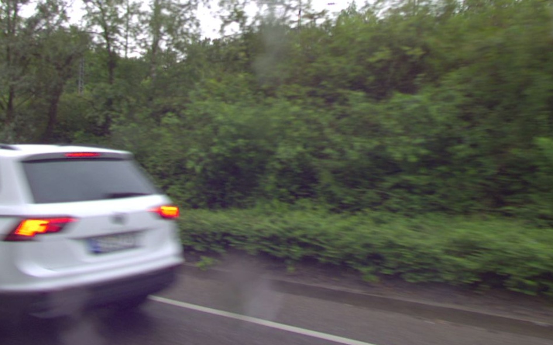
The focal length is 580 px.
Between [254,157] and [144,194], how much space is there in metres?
5.45

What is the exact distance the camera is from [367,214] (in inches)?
302

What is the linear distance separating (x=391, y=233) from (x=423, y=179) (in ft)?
3.02

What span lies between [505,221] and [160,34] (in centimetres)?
832

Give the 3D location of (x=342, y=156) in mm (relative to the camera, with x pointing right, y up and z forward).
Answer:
(932, 228, 8457)

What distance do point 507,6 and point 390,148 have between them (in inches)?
106

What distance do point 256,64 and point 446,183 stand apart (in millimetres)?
5677

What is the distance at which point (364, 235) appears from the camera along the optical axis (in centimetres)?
657

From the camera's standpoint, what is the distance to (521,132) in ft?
24.7

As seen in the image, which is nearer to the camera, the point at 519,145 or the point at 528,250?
the point at 528,250

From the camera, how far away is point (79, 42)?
12360 millimetres

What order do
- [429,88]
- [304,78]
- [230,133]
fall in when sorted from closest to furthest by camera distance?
1. [429,88]
2. [230,133]
3. [304,78]

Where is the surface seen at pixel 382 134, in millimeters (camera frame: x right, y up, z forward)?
(1448, 511, 8250)

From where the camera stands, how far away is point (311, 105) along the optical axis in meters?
9.60

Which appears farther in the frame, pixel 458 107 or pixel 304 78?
pixel 304 78

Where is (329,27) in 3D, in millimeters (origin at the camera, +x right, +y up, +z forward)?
(1038, 2798, 11594)

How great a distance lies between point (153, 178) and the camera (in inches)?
151

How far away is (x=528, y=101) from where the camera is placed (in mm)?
8050

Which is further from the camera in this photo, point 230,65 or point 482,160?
point 230,65

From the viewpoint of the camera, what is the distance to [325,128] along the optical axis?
904 cm

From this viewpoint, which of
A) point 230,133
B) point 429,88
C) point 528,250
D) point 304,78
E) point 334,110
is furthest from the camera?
point 304,78

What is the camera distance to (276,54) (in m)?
12.5

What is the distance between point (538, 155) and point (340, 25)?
4.87 metres
